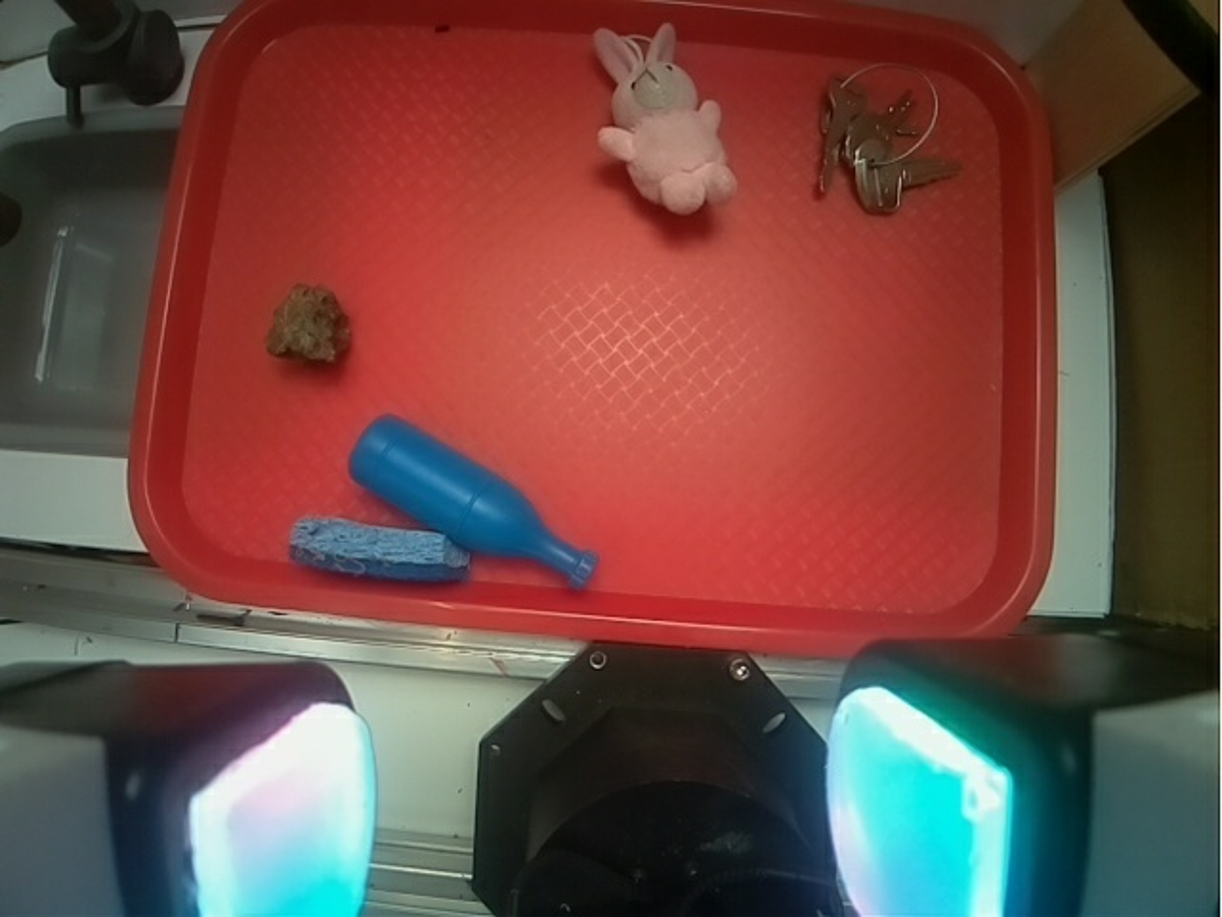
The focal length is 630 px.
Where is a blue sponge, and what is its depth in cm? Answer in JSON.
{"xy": [379, 553], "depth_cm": 26.9}
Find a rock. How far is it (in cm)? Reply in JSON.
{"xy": [308, 323], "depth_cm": 27.7}
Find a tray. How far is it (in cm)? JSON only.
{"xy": [1032, 383], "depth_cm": 28.0}
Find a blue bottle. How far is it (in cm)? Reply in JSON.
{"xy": [464, 497], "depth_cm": 26.7}
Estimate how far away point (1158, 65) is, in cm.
21.3
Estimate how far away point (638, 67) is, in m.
0.291
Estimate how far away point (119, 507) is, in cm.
29.4
